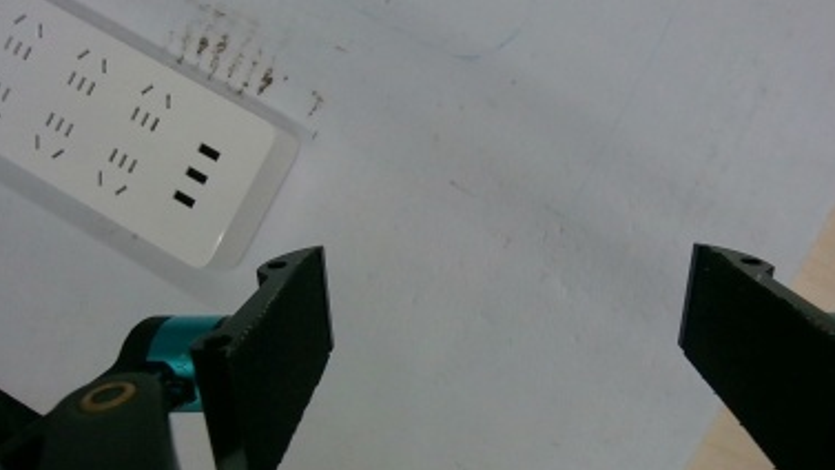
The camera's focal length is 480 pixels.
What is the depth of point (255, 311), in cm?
7.6
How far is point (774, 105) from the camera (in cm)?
25.8
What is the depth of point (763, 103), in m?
0.259
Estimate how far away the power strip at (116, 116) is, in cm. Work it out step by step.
Real size ≈ 8.5 cm
Edge pixels: (71, 194), (151, 56)
Apparent size = √((151 − 71)² + (194 − 56)²) = 160 px
Depth = focal length × real size / apparent size = 480 × 8.5 / 160 = 25.5 cm
